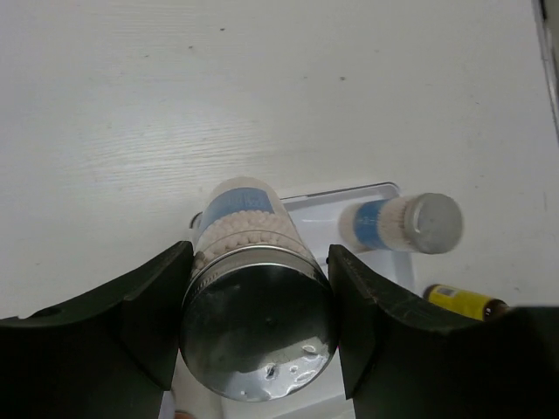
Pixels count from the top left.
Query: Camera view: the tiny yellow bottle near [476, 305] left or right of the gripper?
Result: right
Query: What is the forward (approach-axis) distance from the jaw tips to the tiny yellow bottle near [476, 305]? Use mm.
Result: 90 mm
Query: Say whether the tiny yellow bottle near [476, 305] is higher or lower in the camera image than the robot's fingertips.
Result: lower
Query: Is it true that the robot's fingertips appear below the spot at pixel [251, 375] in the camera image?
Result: no
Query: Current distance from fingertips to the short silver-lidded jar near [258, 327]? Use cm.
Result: 4.0 cm
